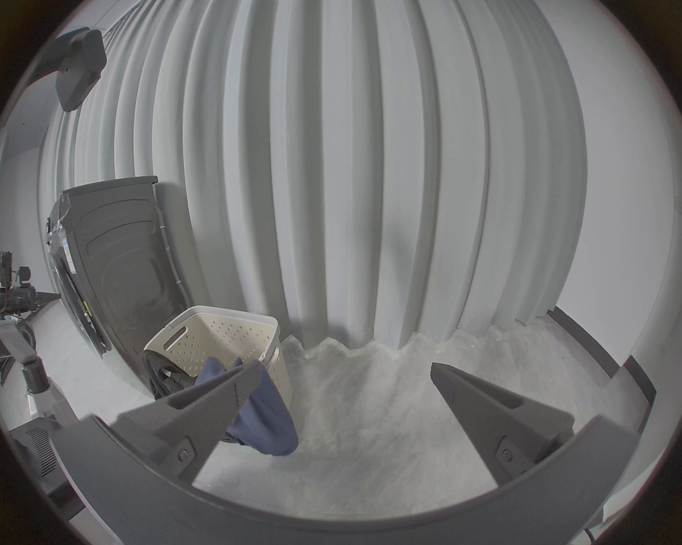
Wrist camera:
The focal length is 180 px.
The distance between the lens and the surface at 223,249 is 27.4 in.
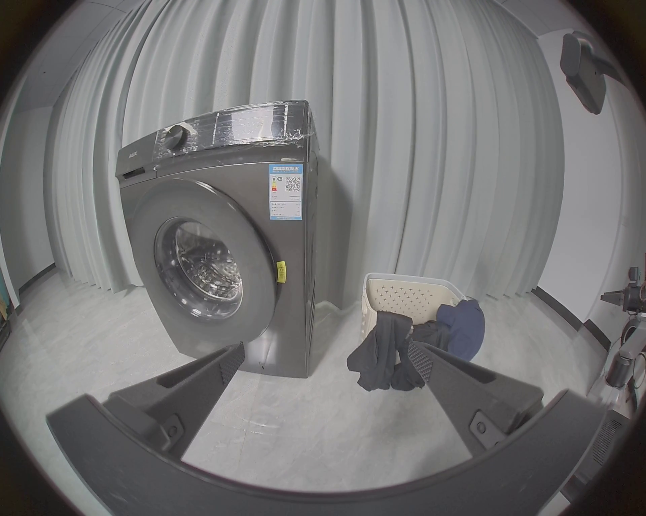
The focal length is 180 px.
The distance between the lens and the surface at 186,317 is 17.6 in.
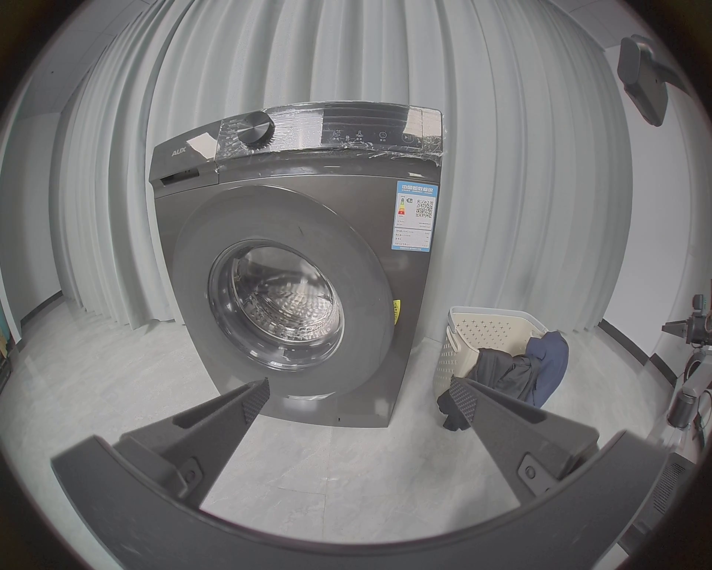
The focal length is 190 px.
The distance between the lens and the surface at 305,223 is 10.6 in.
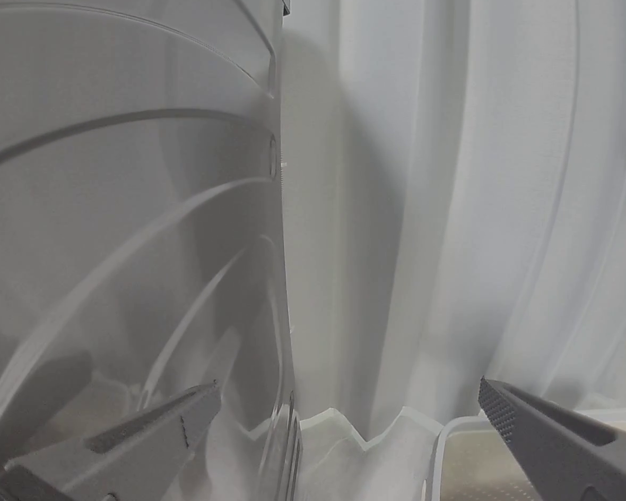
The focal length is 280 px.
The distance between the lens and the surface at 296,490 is 19.0 in.
